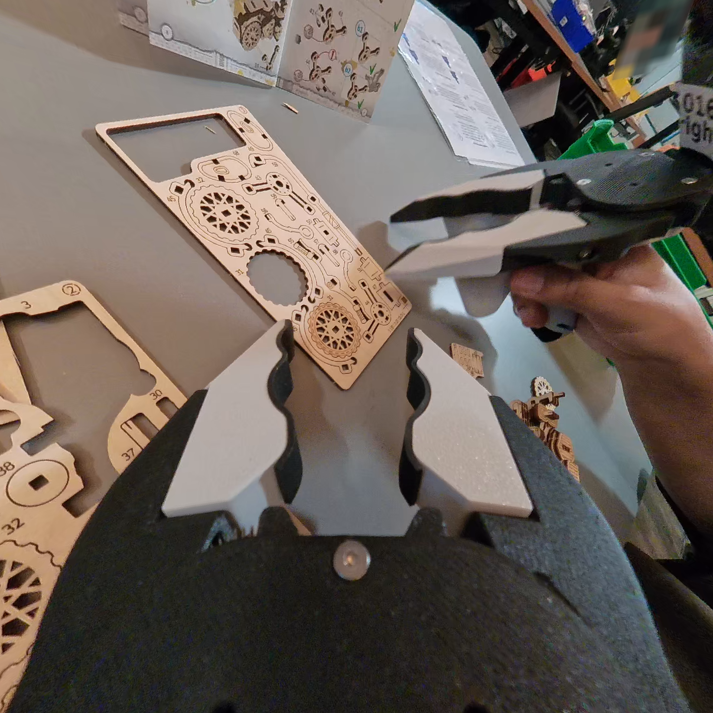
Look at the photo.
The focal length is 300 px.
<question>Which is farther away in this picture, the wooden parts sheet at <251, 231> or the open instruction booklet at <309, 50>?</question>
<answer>The open instruction booklet.</answer>
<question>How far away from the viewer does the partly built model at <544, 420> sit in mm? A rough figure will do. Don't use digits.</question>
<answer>Two hundred thirteen millimetres.</answer>
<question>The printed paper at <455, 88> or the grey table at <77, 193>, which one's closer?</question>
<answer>The grey table.</answer>
